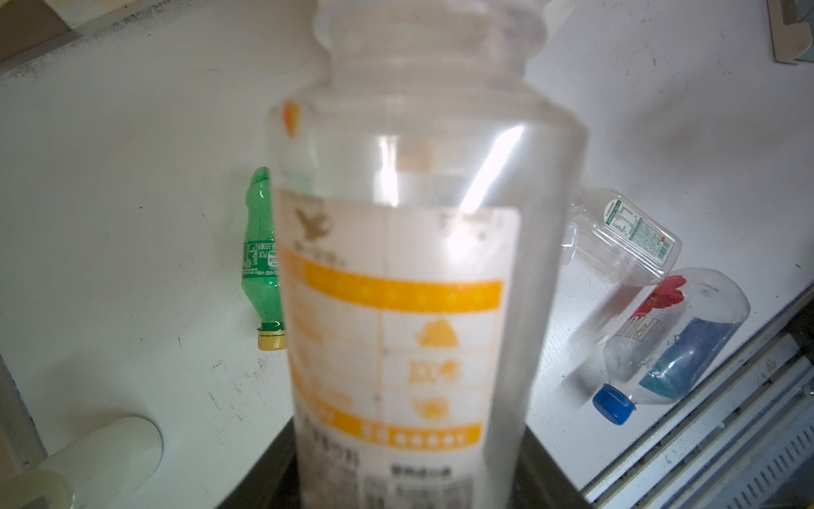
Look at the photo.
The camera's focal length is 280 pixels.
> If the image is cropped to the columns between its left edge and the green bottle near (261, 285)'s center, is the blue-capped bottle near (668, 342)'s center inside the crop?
no
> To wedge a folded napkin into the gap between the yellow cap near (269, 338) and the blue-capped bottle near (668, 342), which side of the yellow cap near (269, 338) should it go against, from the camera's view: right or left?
right
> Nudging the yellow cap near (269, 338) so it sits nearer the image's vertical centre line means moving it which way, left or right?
right
